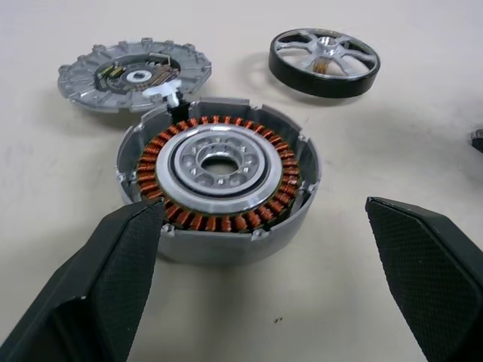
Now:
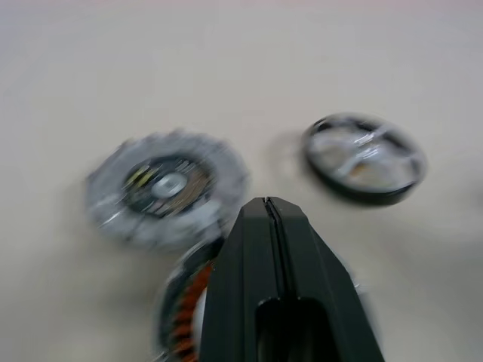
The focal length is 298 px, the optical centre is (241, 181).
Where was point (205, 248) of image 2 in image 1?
[169, 111]
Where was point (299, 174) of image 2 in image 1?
[267, 83]
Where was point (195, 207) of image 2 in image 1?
[160, 84]
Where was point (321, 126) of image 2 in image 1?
[285, 36]
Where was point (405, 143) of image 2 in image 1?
[362, 48]
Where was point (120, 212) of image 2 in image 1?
[90, 90]
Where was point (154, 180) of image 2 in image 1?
[123, 73]
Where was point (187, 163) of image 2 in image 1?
[154, 63]
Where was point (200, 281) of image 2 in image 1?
[164, 136]
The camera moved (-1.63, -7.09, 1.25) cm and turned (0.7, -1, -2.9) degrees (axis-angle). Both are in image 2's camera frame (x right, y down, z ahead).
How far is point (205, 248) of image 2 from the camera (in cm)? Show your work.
Match in image 1: (169, 111)
Lens distortion: small
Corrected for the turn = (169, 111) rotated by (-0.7, 1, 2.9) degrees = (178, 112)
Parallax in y = 112 - 248 = -136 px
Pixels from centre = 112 - 181 = -69 px
Depth = (focal length * move down - pixels from centre * move ahead) / parallax = (298 * (-7.09) - (-69) * 1.25) / (-136) = (-2112.82 - (-86.25)) / (-136) = -2026.57 / (-136) = 14.9 cm
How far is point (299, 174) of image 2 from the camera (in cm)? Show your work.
Match in image 1: (267, 83)
Lens distortion: small
Corrected for the turn = (267, 83) rotated by (-0.7, 1, 2.9) degrees = (277, 88)
Parallax in y = 88 - 174 = -86 px
Pixels from centre = 88 - 181 = -93 px
Depth = (focal length * move down - pixels from centre * move ahead) / parallax = (298 * (-7.09) - (-93) * 1.25) / (-86) = (-2112.82 - (-116.25)) / (-86) = -1996.57 / (-86) = 23.2 cm
